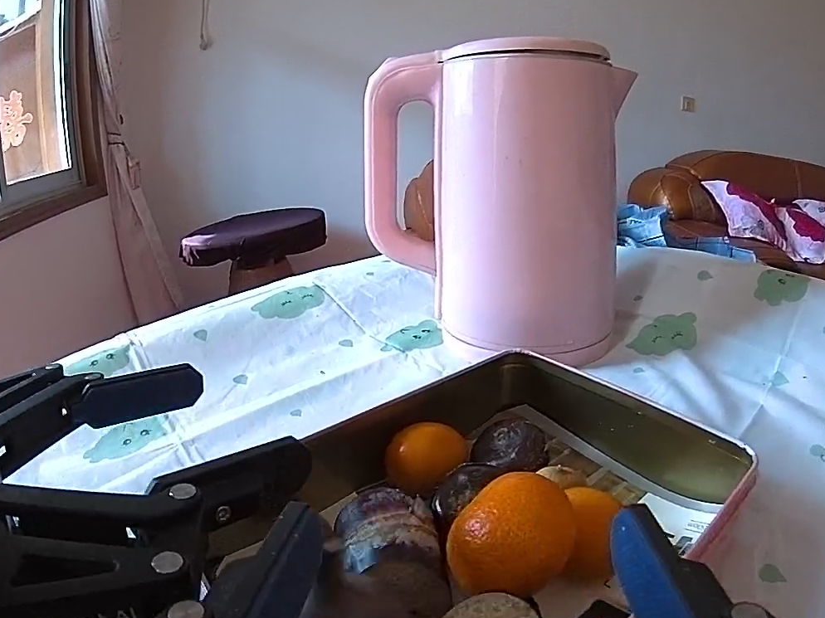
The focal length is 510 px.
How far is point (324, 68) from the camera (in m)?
1.95
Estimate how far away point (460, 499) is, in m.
0.20
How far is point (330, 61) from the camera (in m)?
1.94
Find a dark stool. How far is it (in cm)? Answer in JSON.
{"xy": [257, 241], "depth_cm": 176.9}
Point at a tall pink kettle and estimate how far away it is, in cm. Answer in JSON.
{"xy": [520, 260], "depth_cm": 33.2}
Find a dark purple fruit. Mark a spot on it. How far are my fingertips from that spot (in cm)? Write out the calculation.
Where the fingertips would meet: pixel (468, 518), depth: about 12.9 cm
Dark purple fruit: pixel (510, 444), depth: about 23.6 cm
Ahead = object depth - fingertip depth = 23.6 - 12.9 = 10.7 cm
Right of the fingertips: about 2.1 cm
Down from the fingertips: about -0.5 cm
Straight-line distance = sqrt(ahead^2 + right^2 + down^2) = sqrt(10.7^2 + 2.1^2 + (-0.5)^2) = 10.9 cm
